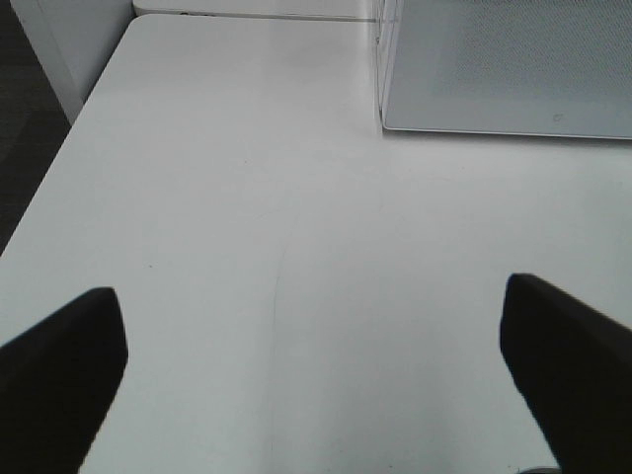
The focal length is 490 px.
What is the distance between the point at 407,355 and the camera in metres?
0.385

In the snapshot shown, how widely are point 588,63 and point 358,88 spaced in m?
0.248

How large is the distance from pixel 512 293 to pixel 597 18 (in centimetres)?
41.0

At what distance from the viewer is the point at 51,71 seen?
550mm

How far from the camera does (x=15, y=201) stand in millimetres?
1406

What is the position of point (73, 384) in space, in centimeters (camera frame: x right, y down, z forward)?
(-4.8, 3.4, 9.8)

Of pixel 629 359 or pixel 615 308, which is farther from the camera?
pixel 615 308

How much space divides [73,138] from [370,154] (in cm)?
32.6

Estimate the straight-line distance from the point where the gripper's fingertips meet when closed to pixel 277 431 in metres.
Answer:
0.259

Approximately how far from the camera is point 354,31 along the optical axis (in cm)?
68.7

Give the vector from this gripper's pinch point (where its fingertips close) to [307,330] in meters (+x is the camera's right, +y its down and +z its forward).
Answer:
(-0.005, 0.062, 0.277)

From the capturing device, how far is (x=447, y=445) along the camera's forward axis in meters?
0.344

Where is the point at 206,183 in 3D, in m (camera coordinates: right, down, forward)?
(-0.110, -0.033, 0.499)

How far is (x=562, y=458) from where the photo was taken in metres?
0.100

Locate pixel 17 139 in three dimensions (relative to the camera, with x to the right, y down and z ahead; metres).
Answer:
(-0.949, -0.242, 1.574)

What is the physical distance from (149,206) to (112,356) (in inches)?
15.09

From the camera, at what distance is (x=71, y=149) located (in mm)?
528

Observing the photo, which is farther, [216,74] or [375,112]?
[216,74]

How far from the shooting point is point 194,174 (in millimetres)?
507

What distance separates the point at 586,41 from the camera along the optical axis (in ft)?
1.447

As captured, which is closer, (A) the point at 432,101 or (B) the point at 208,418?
(B) the point at 208,418

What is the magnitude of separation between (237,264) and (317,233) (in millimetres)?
80

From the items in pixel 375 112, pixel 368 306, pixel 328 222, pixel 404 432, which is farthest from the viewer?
pixel 375 112

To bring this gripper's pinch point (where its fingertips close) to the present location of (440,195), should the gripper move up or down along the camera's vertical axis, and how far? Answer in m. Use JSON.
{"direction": "up", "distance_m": 0.052}

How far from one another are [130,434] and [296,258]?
188 mm

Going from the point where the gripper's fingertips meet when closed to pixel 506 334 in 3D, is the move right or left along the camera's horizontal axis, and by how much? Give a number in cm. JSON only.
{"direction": "right", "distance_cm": 4.8}

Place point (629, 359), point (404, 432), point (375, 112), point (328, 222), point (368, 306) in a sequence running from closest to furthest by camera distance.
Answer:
1. point (629, 359)
2. point (404, 432)
3. point (368, 306)
4. point (328, 222)
5. point (375, 112)
